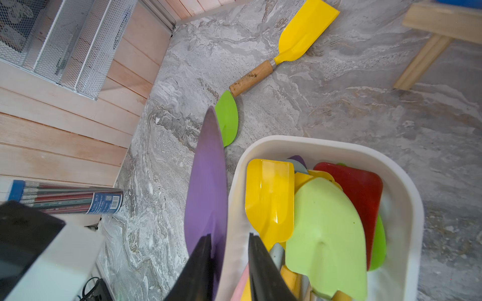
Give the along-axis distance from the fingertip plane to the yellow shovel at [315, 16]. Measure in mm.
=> 255 millimeters
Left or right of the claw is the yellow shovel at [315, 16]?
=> Right
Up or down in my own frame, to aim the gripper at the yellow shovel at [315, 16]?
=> Up
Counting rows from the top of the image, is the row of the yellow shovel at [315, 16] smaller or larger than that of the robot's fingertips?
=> Smaller
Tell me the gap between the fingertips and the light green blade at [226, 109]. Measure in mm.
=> 260 millimeters
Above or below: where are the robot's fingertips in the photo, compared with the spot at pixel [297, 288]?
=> Above
